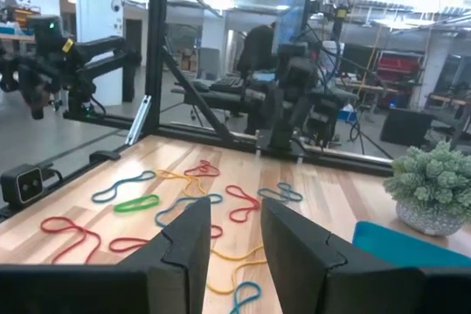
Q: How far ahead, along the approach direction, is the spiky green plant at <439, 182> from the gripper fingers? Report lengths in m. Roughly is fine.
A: 0.28 metres
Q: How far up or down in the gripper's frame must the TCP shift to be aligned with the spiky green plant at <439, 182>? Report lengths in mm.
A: Down by 120 millimetres
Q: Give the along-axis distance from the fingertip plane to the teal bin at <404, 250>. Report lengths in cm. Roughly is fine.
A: 20 centimetres
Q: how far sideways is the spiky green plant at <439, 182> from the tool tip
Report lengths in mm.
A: Right by 326 millimetres
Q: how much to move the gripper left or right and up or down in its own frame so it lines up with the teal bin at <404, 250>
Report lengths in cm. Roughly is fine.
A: Right by 23 centimetres; down by 18 centimetres
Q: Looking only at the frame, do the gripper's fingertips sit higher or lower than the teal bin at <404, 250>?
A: Higher
